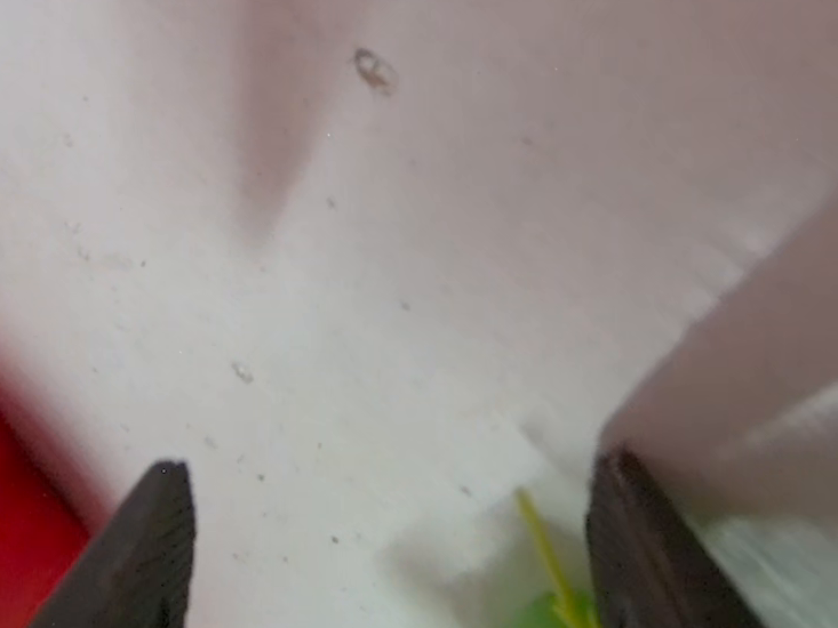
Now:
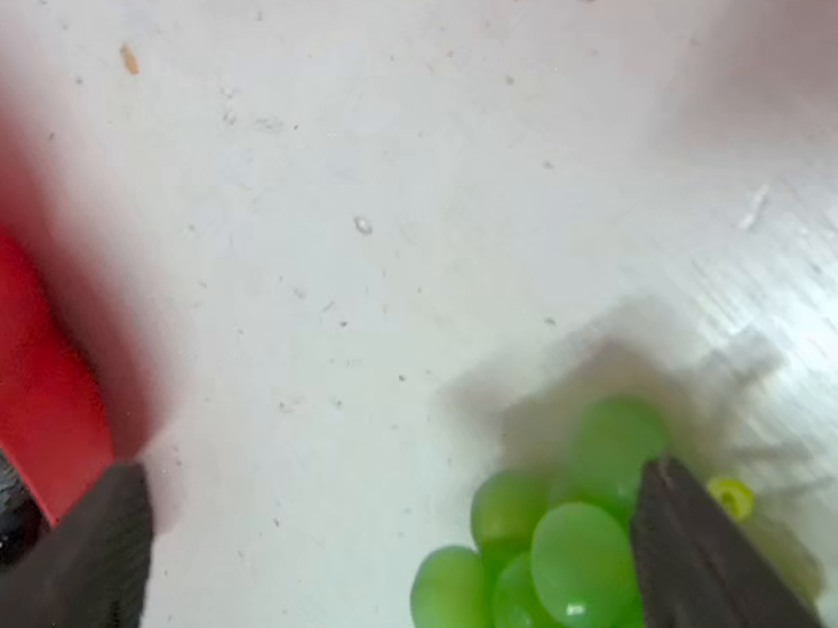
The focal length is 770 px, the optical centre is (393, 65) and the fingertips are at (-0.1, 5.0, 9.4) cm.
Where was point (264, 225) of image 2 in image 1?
[154, 370]
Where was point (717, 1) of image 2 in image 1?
[543, 84]
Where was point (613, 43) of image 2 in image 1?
[429, 149]
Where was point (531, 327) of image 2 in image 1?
[447, 494]
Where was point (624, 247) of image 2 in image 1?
[520, 405]
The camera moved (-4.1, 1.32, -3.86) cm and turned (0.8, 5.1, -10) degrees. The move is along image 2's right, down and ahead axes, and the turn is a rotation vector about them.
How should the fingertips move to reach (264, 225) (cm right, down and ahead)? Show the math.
Same point in image 1: (154, 370)
Lens distortion: small
With the camera's turn undone = (154, 370) rotated by (-0.8, -5.1, 10) degrees = (22, 339)
Shift in x = 22 − 264 = -242 px
Pixels from centre = 22 − 393 = -371 px
Depth = (focal length × move right − pixels from centre × move ahead) / shift = (770 × (-4.1) − (-371) × (-3.86)) / (-242) = (-3157 − 1432.06) / (-242) = -4589.06 / (-242) = 19.0 cm
Right of the camera ≈ -3.2 cm
Down from the camera ≈ 3.7 cm
Offset = (right, down, depth) − fingertips = (-3.2, 3.7, 19.0) − (-0.1, 5.0, 9.4) = (-3.1, -1.3, 9.6) cm
Would the fingertips close on that exact spot? no
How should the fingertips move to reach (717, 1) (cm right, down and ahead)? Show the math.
Same point in image 1: (543, 84)
Lens distortion: small
With the camera's turn undone = (543, 84) rotated by (-0.8, -5.1, 10) degrees = (467, 114)
Shift in x = 467 − 717 = -250 px
Pixels from centre = 467 − 393 = 74 px
Depth = (focal length × move right − pixels from centre × move ahead) / shift = (770 × (-4.1) − 74 × (-3.86)) / (-250) = (-3157 − (-285.64)) / (-250) = -2871.36 / (-250) = 11.5 cm
Right of the camera = (x − centre x) × depth / focal length = (717 − 393) × 11.5 / 770 = 4.8 cm
Down from the camera = (y − centre y) × depth / focal length = (1 − 65) × 11.5 / 770 = -1.0 cm
Offset = (right, down, depth) − fingertips = (4.8, -1.0, 11.5) − (-0.1, 5.0, 9.4) = (4.9, -6.0, 2.1) cm
Would the fingertips close on that exact spot? no
